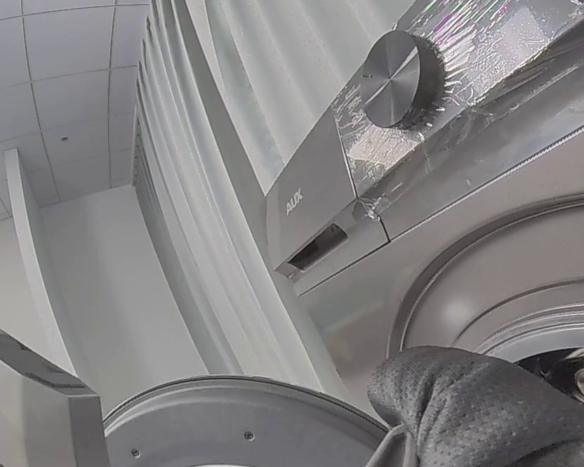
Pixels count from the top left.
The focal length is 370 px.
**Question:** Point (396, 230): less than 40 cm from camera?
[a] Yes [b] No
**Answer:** a

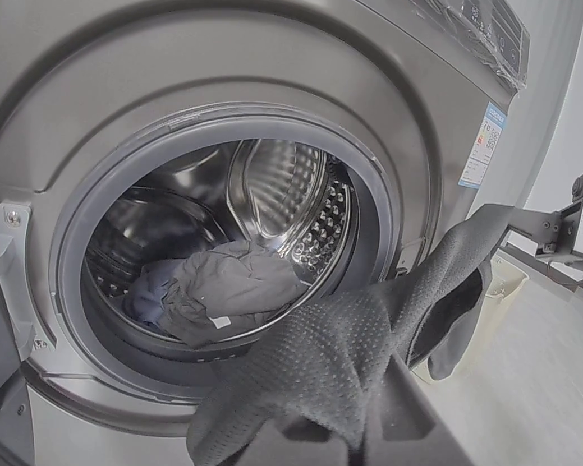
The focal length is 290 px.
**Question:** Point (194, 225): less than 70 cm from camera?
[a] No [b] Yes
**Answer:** b

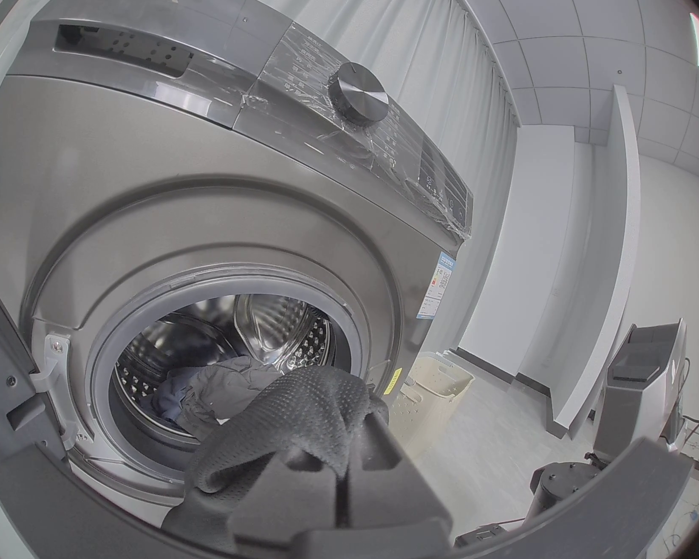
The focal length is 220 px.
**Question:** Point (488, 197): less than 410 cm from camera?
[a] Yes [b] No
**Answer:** a

